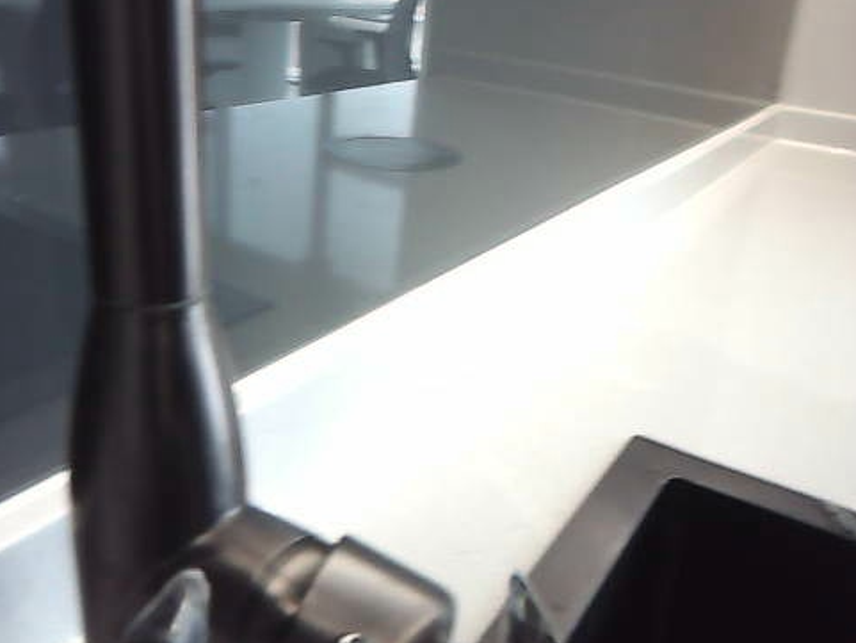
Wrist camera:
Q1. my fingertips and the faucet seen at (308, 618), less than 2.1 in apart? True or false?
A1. false

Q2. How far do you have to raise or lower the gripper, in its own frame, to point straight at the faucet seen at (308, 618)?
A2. down 2.2 in

